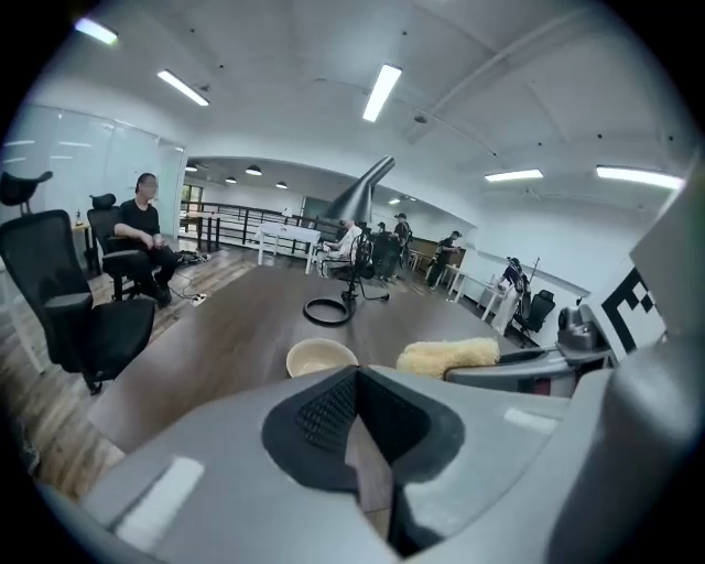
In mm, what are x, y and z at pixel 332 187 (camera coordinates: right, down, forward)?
(-622, -2619, 4163)

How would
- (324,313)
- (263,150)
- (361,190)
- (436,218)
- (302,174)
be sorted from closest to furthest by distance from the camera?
(361,190)
(324,313)
(263,150)
(302,174)
(436,218)

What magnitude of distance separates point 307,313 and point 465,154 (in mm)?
4184

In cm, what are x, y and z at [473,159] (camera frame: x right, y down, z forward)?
(244.1, -256.6, 251.1)

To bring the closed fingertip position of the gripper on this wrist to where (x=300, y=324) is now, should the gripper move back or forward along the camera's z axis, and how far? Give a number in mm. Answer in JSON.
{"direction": "forward", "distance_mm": 301}

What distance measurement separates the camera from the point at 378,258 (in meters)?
2.84

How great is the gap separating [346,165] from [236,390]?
3.89 metres

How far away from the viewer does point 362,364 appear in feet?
1.08

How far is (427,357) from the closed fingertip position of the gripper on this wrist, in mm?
74

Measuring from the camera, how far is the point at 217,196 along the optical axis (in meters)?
3.61

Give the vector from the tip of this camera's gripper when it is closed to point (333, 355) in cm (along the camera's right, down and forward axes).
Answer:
(-4.9, 8.3, 18.6)

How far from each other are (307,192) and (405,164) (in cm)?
261.6

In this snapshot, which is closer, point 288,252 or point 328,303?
point 328,303

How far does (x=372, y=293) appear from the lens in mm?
758

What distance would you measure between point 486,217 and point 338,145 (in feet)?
12.96

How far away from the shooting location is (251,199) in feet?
12.90

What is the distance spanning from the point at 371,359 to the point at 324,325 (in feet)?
0.52

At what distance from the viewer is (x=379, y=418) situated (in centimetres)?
8.0

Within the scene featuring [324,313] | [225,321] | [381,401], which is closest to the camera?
[381,401]

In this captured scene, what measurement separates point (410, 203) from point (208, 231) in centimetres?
524.3

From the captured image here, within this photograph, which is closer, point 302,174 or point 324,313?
point 324,313

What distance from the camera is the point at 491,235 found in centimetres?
331.7

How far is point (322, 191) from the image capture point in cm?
417.5

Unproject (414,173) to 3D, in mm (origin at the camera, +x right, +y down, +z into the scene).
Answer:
(1355, -2488, 3239)

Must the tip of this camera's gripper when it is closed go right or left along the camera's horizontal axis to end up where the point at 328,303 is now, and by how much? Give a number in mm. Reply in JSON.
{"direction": "left", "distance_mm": 95}

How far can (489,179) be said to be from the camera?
2.39m
